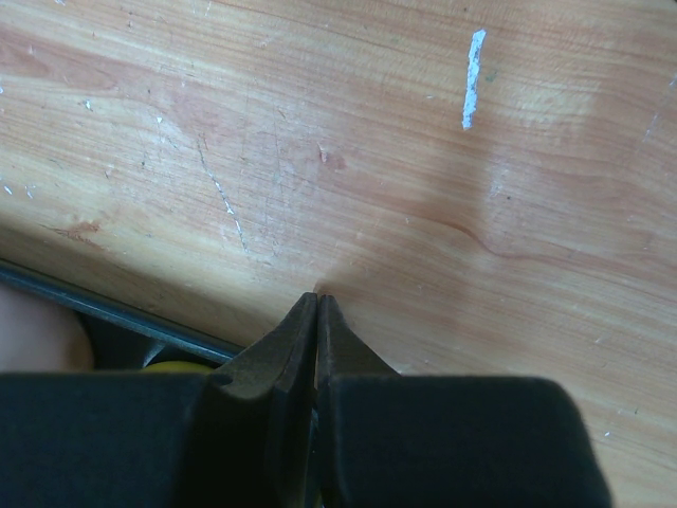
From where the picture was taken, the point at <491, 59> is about 113 millimeters away.
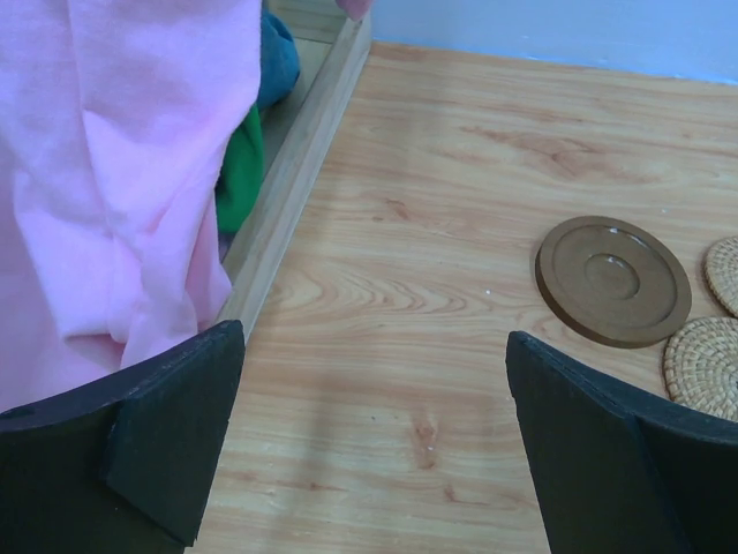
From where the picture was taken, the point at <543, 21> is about 455 millimeters away.
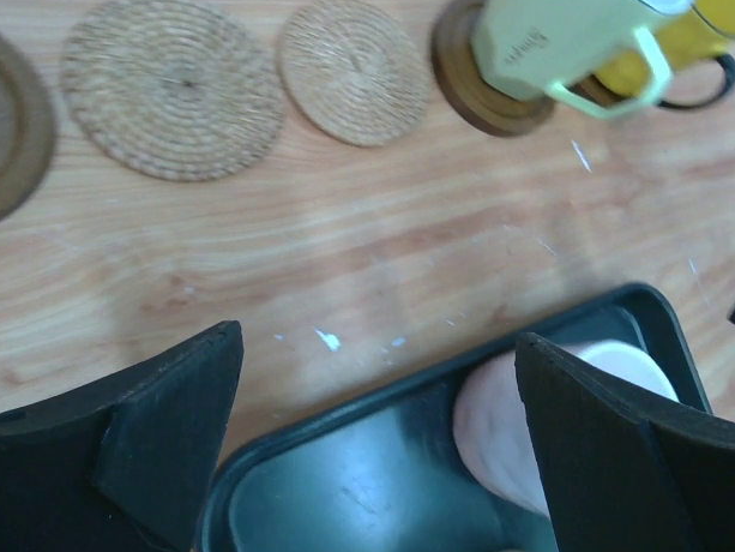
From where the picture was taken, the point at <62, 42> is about 235 millimeters away.
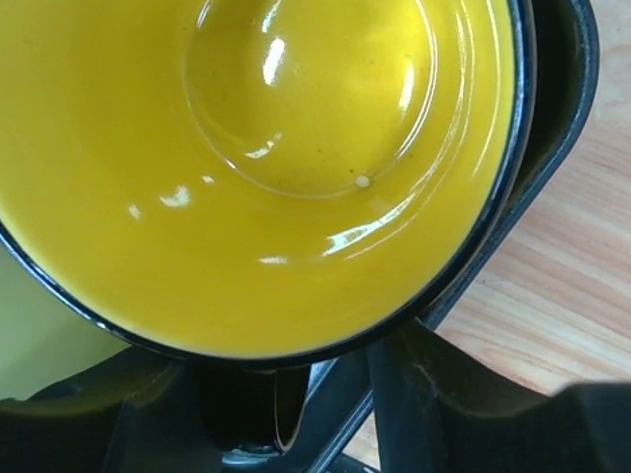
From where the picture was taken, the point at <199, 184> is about 128 millimeters away.
